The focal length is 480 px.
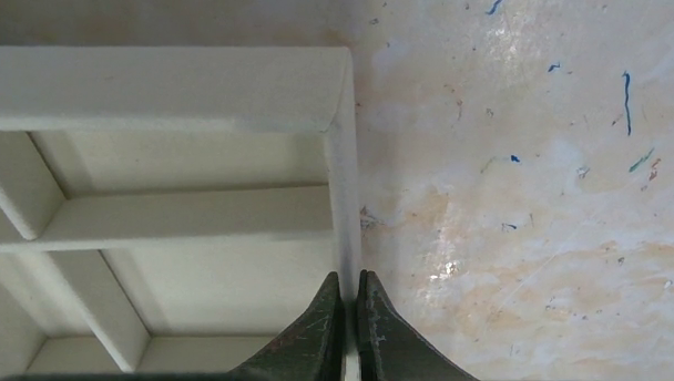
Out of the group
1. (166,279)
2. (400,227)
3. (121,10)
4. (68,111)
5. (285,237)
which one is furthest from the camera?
(400,227)

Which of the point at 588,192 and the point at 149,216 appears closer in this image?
the point at 149,216

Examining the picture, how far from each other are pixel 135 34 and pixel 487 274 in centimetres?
16.4

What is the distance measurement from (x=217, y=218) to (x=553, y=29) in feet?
0.36

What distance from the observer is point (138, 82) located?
0.10m

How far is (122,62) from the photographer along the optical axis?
111mm

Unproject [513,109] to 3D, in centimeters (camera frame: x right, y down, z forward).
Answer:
(5.8, -2.7, 15.5)

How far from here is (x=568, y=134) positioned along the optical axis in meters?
0.16

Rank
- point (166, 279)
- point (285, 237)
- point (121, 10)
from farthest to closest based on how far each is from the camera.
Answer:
point (166, 279), point (121, 10), point (285, 237)

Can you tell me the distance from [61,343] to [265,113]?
0.526 feet

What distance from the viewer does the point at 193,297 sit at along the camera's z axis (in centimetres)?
17.4

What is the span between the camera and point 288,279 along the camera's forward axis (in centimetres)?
16.2

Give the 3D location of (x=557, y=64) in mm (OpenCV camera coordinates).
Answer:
(67, -38, 144)

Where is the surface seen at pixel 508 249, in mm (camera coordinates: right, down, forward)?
(73, 25, 198)

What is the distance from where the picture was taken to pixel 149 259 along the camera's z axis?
0.17 m

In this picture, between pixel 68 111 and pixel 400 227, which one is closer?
pixel 68 111

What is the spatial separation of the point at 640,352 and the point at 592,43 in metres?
0.19

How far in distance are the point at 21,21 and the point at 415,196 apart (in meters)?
0.14

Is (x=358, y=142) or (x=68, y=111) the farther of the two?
(x=358, y=142)

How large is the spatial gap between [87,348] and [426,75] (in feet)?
0.55

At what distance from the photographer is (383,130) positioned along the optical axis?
0.17 metres

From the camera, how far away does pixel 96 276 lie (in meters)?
0.16

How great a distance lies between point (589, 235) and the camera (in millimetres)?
188
